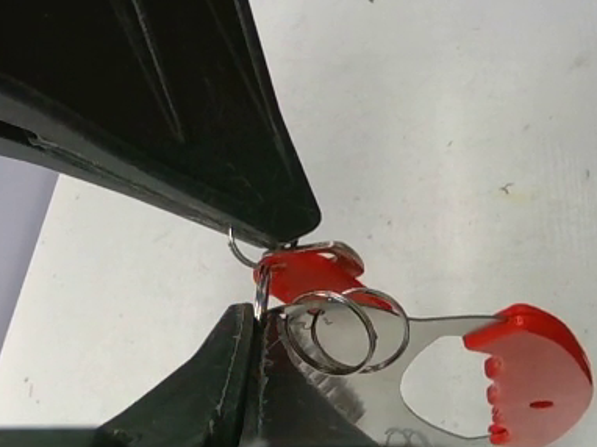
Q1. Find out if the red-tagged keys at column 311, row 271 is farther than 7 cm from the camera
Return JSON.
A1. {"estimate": true}

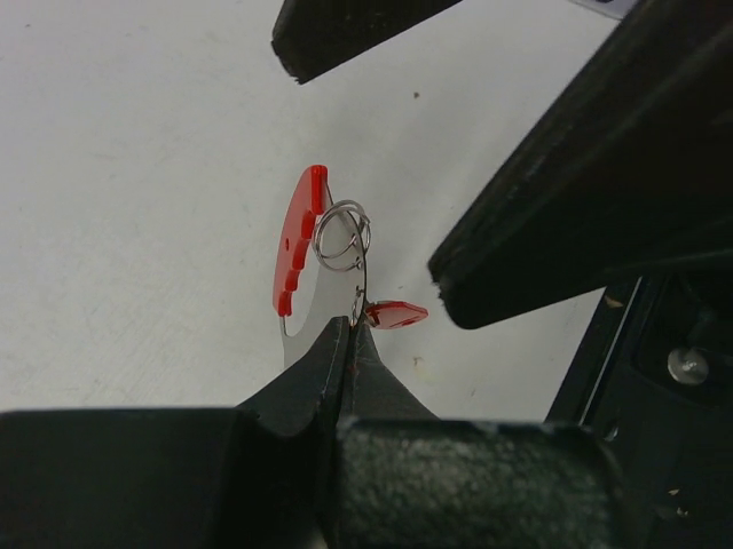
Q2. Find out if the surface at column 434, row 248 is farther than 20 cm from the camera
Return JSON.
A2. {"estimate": true}

